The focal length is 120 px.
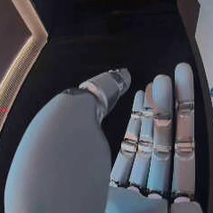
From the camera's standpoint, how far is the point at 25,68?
4.145 feet

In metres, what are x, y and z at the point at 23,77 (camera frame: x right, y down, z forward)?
(-1.001, -0.301, 1.242)

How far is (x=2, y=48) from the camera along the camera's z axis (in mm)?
1018

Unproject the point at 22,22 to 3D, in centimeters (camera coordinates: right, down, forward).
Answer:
(-108.2, -90.0, 121.3)

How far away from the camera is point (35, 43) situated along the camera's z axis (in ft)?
4.562

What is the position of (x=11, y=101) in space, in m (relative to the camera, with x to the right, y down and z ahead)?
(-1.074, -0.065, 1.104)

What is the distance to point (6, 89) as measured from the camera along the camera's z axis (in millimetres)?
1062

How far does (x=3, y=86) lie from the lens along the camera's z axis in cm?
102.7

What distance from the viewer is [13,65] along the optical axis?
1.126 meters

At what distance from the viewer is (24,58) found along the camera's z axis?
1.251 m

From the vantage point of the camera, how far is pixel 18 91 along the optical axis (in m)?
1.192

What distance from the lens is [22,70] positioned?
1.232 m
